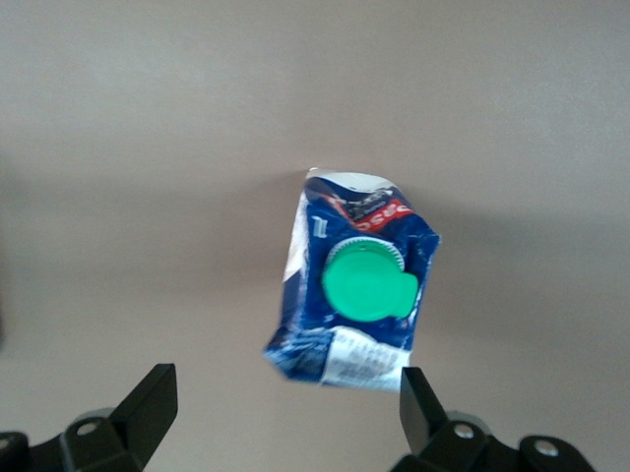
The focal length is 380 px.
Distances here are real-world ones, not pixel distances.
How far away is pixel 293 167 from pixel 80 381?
0.324 metres

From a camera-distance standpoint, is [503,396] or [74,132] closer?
[74,132]

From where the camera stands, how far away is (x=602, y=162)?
12.33 inches

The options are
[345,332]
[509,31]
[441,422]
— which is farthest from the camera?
[509,31]

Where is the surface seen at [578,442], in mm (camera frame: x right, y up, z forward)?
(262, -206, 380)

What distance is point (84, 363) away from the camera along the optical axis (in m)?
0.397

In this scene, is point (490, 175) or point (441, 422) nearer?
point (441, 422)

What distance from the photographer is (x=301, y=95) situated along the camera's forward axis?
31.6 centimetres

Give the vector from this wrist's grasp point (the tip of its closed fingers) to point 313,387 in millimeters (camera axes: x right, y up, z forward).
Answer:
(7, -93, 222)

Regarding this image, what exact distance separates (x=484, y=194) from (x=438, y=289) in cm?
9.4

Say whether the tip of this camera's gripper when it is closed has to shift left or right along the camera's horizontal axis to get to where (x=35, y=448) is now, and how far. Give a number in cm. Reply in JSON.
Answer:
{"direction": "left", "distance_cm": 6.7}

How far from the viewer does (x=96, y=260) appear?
0.366 meters

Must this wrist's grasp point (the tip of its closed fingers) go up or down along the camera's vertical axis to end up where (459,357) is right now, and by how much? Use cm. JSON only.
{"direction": "down", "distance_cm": 5.6}

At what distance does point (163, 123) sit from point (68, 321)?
0.746ft

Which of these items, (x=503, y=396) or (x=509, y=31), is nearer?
(x=509, y=31)

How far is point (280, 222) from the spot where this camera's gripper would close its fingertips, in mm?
196

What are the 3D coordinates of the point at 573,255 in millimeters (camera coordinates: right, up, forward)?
(226, -16, 334)

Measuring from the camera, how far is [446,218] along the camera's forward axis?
33.3 cm

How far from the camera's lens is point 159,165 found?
1.110ft

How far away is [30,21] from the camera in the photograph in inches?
12.40

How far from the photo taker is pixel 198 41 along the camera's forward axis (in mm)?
310

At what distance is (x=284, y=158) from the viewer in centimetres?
33.0

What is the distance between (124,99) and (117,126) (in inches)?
0.94

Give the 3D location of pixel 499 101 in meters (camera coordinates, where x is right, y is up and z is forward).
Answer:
(0.148, 0.110, 0.307)

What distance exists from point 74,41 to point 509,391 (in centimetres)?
50.7

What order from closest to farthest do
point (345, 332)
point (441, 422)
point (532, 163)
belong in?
point (441, 422), point (345, 332), point (532, 163)

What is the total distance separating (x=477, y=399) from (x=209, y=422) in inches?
10.99
